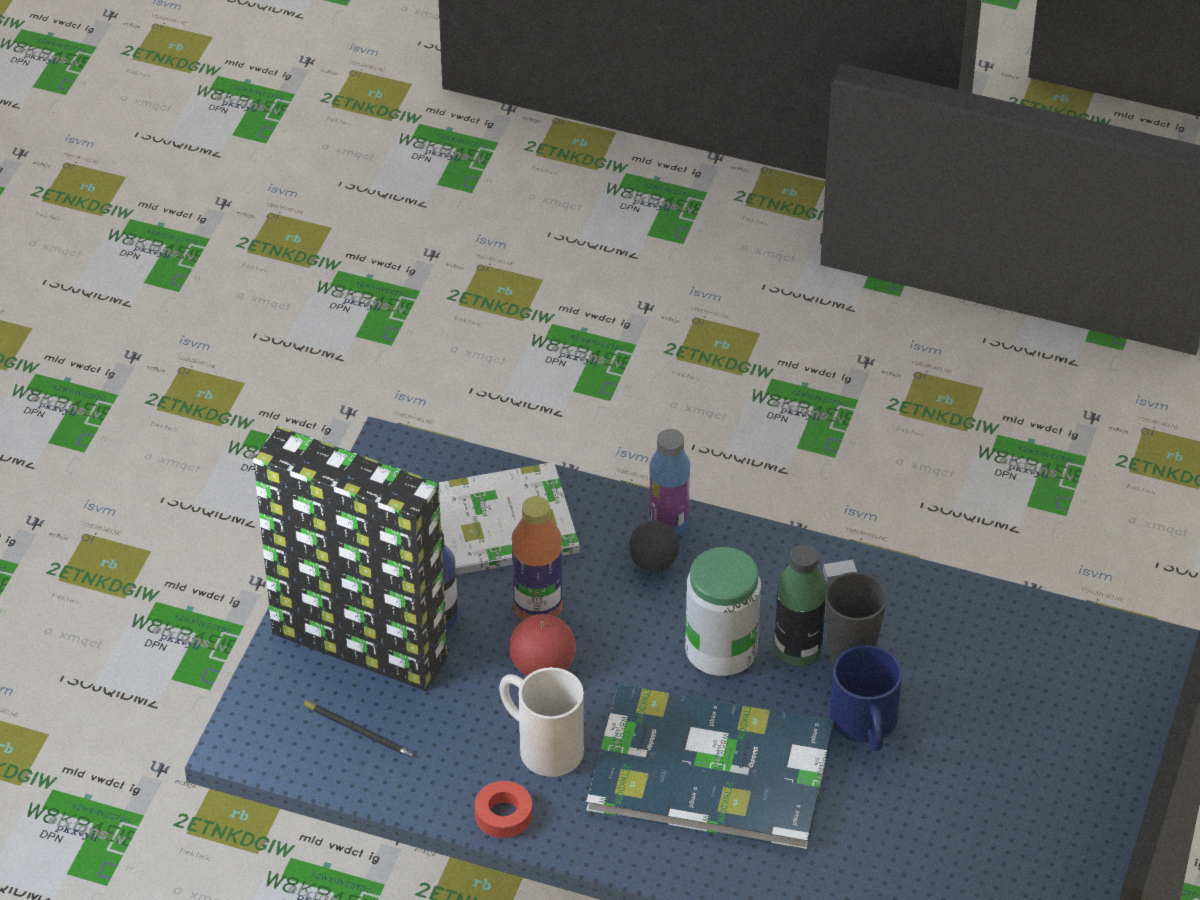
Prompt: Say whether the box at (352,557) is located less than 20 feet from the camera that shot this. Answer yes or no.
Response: Yes.

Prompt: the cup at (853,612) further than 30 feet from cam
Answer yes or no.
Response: No.

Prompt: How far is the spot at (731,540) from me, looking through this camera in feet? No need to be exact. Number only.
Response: 14

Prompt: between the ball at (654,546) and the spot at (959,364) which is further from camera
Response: spot at (959,364)

